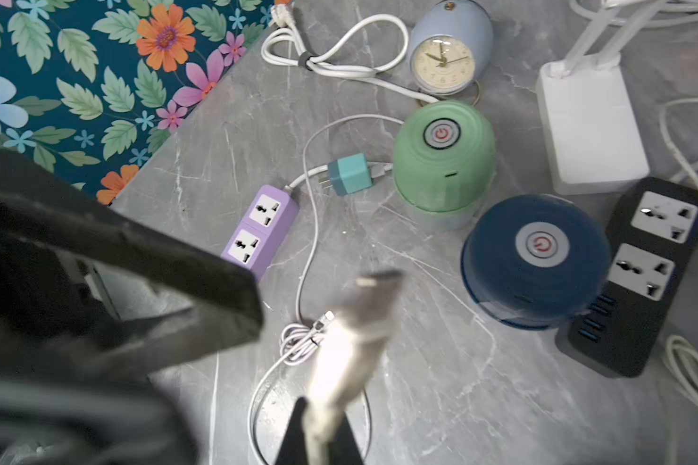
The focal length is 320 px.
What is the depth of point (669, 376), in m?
0.25
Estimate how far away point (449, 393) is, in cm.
29.4
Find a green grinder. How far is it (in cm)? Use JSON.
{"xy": [444, 155], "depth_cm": 25.5}
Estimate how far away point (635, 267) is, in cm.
25.5
